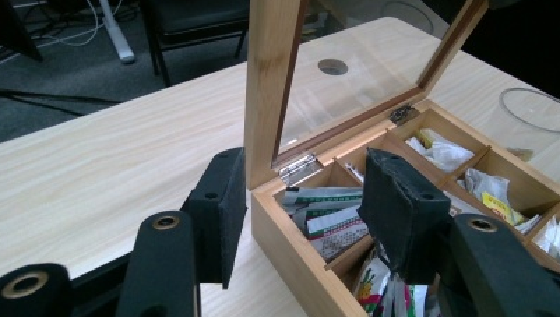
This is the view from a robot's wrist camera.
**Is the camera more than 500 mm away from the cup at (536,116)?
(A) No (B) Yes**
(A) No

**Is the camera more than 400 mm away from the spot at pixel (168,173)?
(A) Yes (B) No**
(B) No

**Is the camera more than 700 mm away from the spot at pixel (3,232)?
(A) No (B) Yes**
(A) No

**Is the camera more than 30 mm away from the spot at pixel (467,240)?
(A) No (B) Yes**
(B) Yes

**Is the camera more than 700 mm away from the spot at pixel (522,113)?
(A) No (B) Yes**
(A) No

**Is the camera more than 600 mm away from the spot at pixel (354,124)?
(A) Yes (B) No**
(B) No

